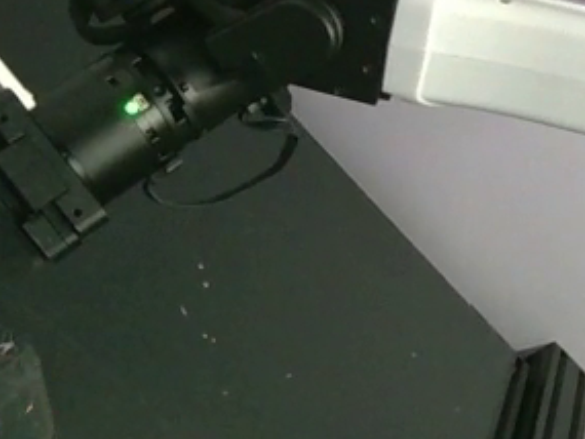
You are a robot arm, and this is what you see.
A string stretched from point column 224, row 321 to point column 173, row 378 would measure 62 mm.
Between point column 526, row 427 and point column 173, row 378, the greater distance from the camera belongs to point column 526, row 427.
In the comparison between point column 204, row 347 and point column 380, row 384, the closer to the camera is point column 204, row 347.
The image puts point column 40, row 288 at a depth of 486 mm.
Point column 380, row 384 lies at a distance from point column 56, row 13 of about 369 mm.
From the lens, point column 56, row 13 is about 618 mm away.
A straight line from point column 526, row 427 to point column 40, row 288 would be 437 mm long.
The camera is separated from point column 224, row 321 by 559 mm.
